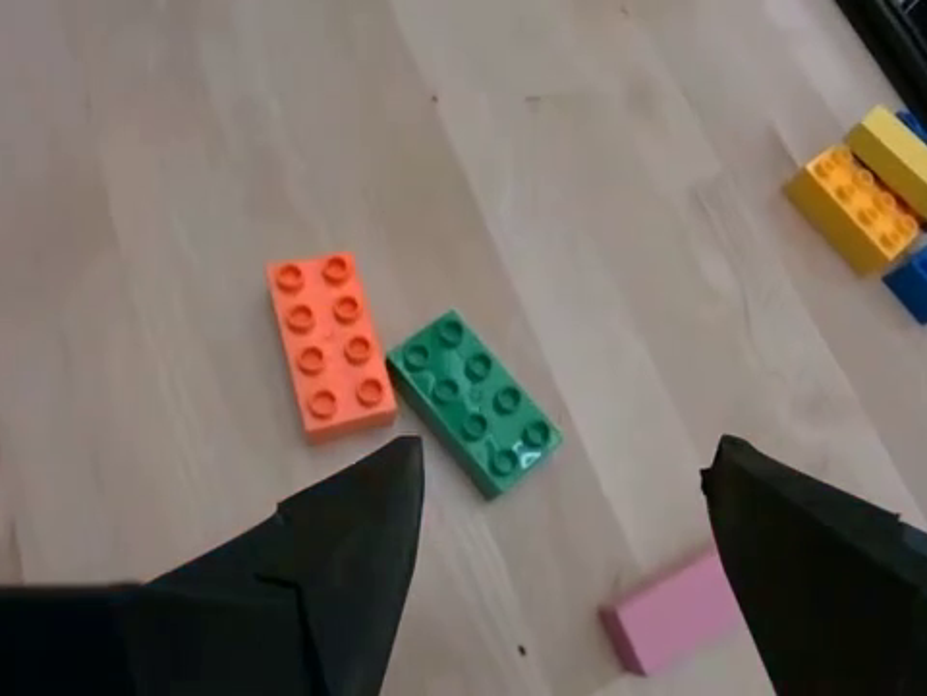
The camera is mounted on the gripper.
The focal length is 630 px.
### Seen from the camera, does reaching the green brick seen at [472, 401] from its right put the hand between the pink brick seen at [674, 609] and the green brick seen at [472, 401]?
Yes

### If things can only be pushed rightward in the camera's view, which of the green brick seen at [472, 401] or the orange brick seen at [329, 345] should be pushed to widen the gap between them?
The green brick

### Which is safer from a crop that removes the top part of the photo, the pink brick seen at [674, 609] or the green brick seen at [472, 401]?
The pink brick

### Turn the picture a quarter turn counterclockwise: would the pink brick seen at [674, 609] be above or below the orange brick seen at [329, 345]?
Above

